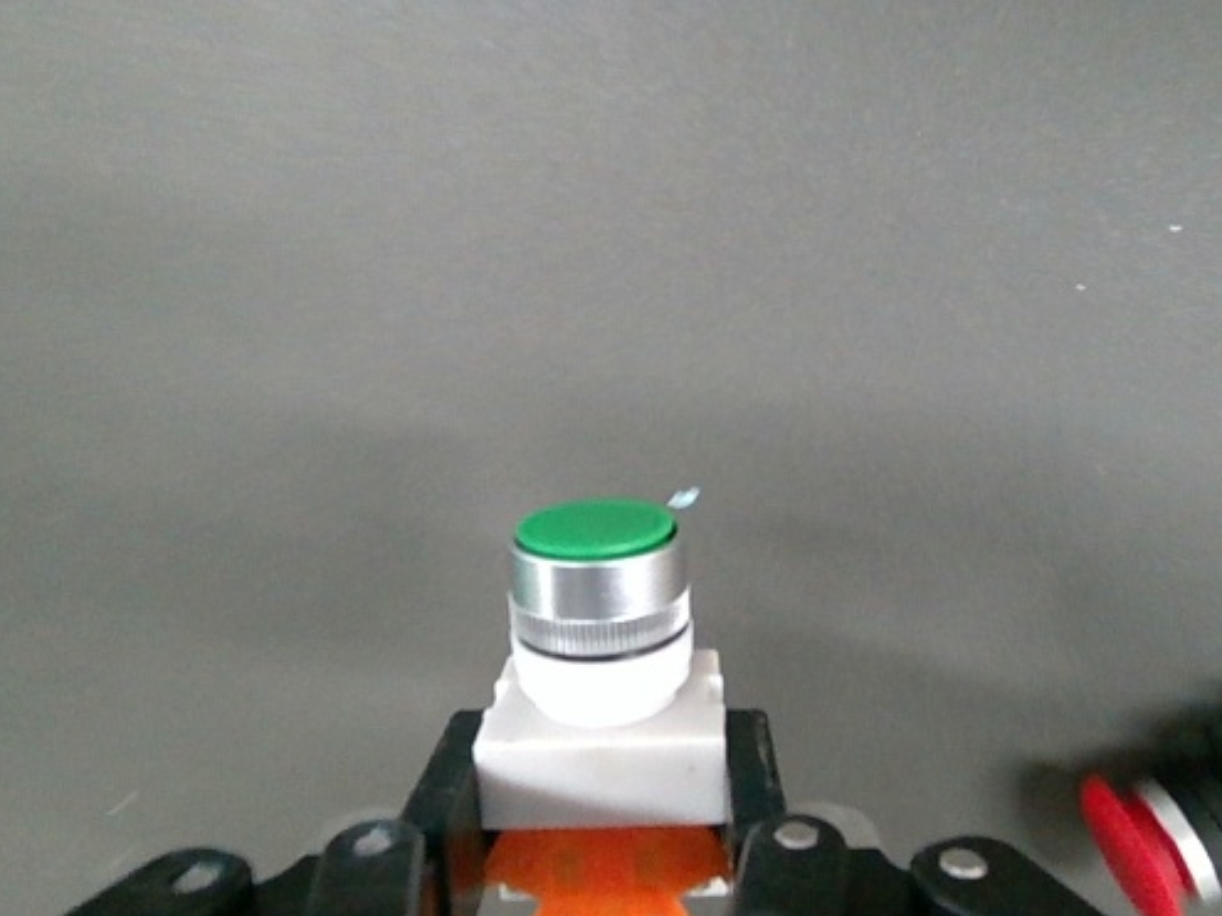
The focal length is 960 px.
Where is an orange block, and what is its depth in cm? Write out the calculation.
Pixel: (606, 885)
Endpoints: (509, 886), (707, 882)
Apparent size = sqrt((707 - 509)^2 + (886 - 882)^2) = 198 px
Actual size ≈ 3.0 cm
Depth = focal length * actual size / apparent size = 960 * 3.0 / 198 = 14.5 cm
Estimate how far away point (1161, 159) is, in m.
0.21
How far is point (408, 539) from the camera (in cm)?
23.6
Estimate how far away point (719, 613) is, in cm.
23.9
